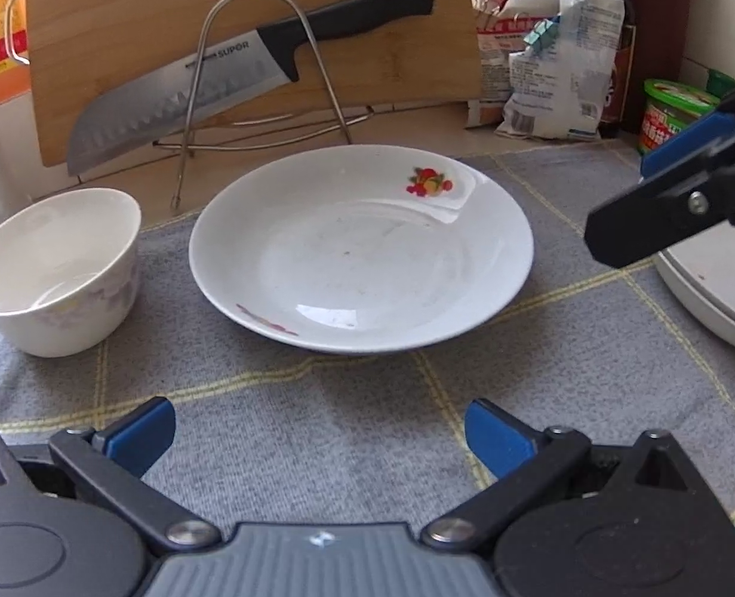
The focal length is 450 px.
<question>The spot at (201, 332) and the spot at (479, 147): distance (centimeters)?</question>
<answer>28.4 cm</answer>
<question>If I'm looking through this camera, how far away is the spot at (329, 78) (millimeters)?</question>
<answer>285 mm</answer>
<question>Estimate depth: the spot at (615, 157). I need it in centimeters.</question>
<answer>36.8 cm</answer>
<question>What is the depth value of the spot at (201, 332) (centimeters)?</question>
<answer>21.4 cm</answer>
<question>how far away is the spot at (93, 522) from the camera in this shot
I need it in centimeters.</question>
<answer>5.4 cm</answer>
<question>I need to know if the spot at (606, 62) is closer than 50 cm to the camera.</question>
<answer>Yep</answer>
